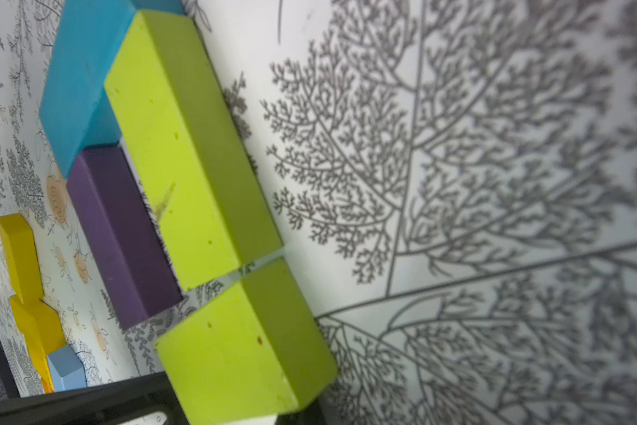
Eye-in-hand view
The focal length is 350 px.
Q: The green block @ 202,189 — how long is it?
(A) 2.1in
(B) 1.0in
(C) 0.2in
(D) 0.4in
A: (A)
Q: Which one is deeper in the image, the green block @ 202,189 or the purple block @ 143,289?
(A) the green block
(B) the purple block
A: (B)
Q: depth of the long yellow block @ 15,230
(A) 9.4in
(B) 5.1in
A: (A)
